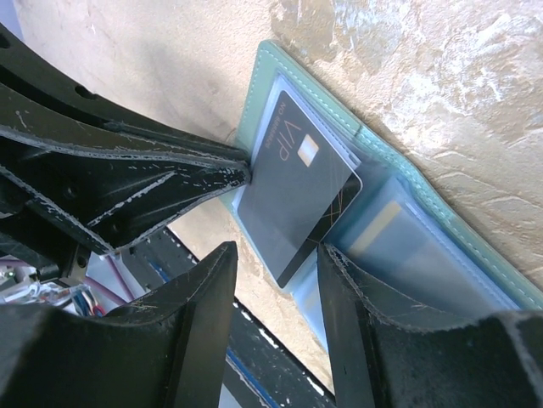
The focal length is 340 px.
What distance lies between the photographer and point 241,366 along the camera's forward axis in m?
0.266

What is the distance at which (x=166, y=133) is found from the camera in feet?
0.503

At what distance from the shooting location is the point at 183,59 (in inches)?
7.64

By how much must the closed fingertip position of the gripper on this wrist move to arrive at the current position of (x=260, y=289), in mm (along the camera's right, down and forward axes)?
(-10, 34, 67)

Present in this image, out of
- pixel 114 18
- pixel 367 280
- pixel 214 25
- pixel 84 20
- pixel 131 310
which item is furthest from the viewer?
pixel 84 20

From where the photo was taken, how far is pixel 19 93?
12.8 cm

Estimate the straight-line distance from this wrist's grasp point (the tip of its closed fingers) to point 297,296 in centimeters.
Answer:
3.7

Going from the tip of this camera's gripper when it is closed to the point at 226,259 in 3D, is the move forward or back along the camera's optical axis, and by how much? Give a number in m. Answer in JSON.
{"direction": "back", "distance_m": 0.027}

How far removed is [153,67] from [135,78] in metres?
0.034

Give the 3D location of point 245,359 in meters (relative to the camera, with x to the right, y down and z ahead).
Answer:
(-0.025, 0.117, 0.259)

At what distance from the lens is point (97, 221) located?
6.09 inches

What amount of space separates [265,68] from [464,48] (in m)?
0.078

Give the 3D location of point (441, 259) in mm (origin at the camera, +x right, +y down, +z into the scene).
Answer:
(51, 16, 104)

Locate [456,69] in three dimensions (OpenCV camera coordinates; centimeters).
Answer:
(5.2, -4.1, 9.6)

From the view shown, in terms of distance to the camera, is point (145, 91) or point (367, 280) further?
point (145, 91)

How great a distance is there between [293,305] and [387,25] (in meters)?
0.148

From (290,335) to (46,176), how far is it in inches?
6.14

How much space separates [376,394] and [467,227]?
0.203 ft

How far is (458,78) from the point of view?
0.315 feet

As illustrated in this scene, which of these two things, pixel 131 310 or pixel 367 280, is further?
pixel 367 280

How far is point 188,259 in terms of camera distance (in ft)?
0.922

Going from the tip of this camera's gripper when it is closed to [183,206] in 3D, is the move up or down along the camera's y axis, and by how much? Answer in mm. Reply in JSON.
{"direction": "up", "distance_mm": 19}

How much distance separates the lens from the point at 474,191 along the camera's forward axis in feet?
0.338

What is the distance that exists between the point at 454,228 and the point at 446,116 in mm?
34

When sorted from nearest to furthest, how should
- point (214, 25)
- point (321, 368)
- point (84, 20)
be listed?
point (214, 25), point (321, 368), point (84, 20)

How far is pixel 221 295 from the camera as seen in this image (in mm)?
113

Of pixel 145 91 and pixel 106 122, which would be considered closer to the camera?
pixel 106 122
